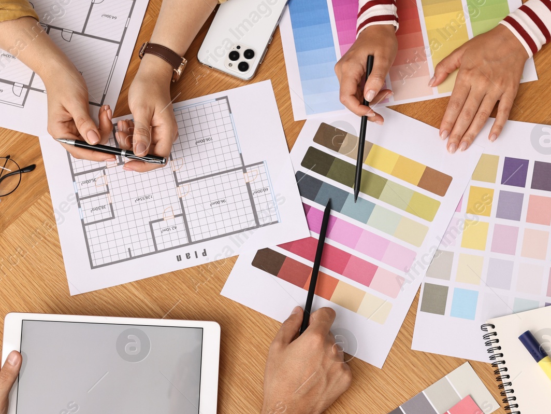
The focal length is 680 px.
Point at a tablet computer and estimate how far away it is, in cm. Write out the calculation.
Position in the image: (111, 392)
Edge pixels: (10, 392), (216, 394)
Apparent size = √((216 - 10)² + (394 - 392)²) = 206 px
Physical size ≈ 23.9 cm
Distance from the camera = focal length · physical size / apparent size = 680 · 23.9 / 206 = 78.9 cm
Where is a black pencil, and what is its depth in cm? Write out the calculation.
Position in the image: (362, 137)
Edge pixels: (356, 200), (371, 54)
Apparent size = √((371 - 356)² + (200 - 54)²) = 147 px
Physical size ≈ 17.7 cm
Distance from the camera = focal length · physical size / apparent size = 680 · 17.7 / 147 = 81.9 cm
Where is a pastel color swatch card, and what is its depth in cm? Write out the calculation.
Position in the image: (359, 229)
Edge pixels: (282, 319), (423, 124)
Apparent size = √((423 - 282)² + (319 - 124)²) = 241 px
Physical size ≈ 29.2 cm
Distance from the camera = focal length · physical size / apparent size = 680 · 29.2 / 241 = 82.4 cm
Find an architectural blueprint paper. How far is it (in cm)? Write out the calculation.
Position in the image: (180, 197)
Edge pixels: (61, 243), (286, 153)
Apparent size = √((286 - 61)² + (243 - 153)²) = 242 px
Physical size ≈ 30.3 cm
Distance from the camera = focal length · physical size / apparent size = 680 · 30.3 / 242 = 85.1 cm
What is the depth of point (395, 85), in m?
0.86
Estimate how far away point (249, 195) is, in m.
0.85
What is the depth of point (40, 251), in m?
0.85
